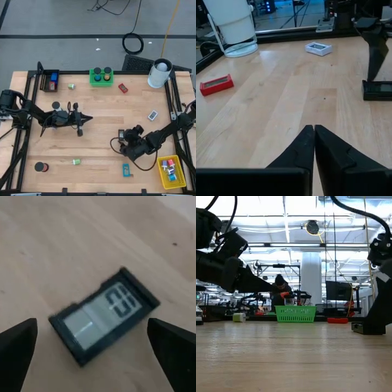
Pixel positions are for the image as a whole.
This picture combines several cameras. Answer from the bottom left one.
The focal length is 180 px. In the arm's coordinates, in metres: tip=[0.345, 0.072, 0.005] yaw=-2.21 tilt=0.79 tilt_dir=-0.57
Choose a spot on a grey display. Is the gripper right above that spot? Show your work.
Grey display: pixel (104, 313)
Going straight down, the gripper lands at: (91, 324)
Gap right in the image ≈ 0.007 m
Gap up in the image ≈ 0.007 m
Image right, in the arm's axes = (cos(yaw), sin(yaw)) = (cos(-2.21), sin(-2.21)) = (-0.597, -0.803)
Image up, in the arm's axes = (-sin(yaw), cos(yaw)) = (0.803, -0.597)
Move = gap right × image right + gap up × image up = 0.007 × (-0.597, -0.803) + 0.007 × (0.803, -0.597) = (0.001, -0.010) m
Goal = tip + move = (0.345, 0.072) + (0.001, -0.010) = (0.346, 0.062) m
Distance to move = √(0.001² + (-0.010)²) = 0.010 m
Lined up (within 0.02 m)? 0.010 < 0.02, so yes
